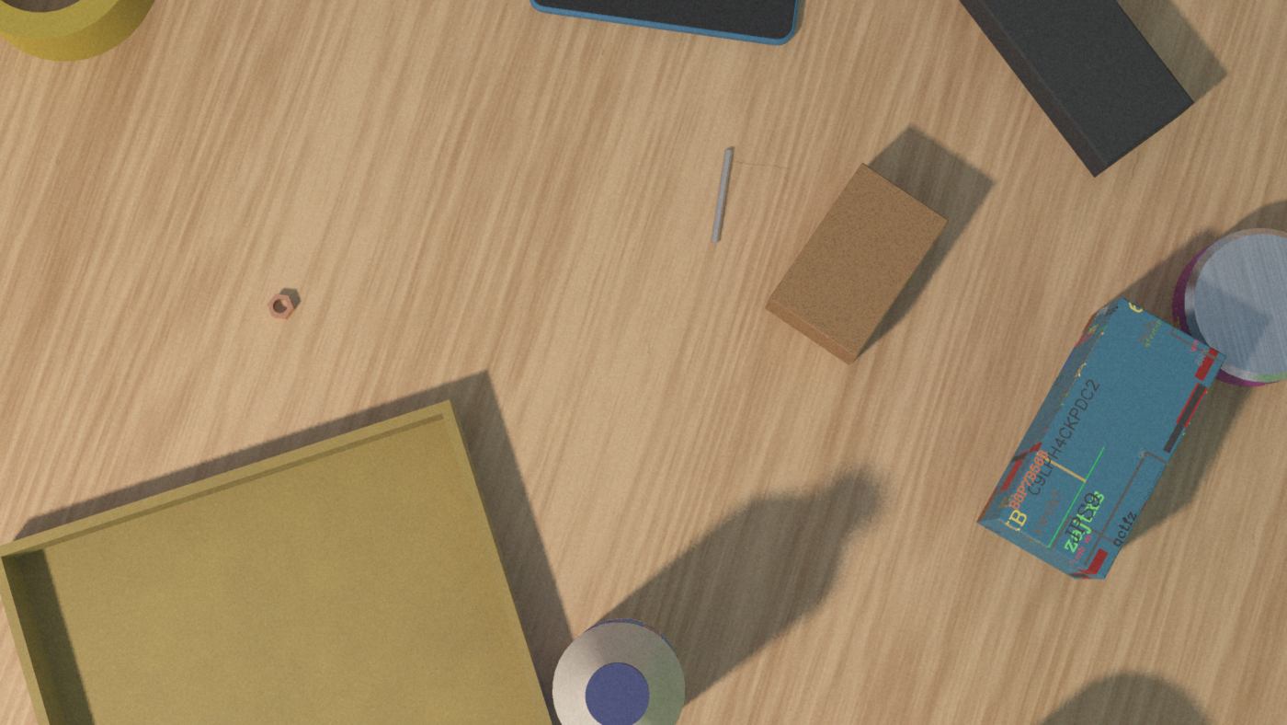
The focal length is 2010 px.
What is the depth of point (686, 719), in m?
1.104
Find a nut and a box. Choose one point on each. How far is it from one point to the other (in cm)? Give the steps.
Nut: at (275, 301), depth ≈ 112.4 cm
Box: at (1101, 440), depth ≈ 104.7 cm
Gap across the image ≈ 45.1 cm
Depth gap = 112.4 - 104.7 = 7.7 cm
Total distance = √(gap across the image² + depth gap²) = √(45.1² + 7.7²) = 45.8 cm
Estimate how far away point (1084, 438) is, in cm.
104.7
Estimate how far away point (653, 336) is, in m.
1.127
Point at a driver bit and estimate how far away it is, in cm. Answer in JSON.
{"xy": [721, 196], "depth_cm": 113.1}
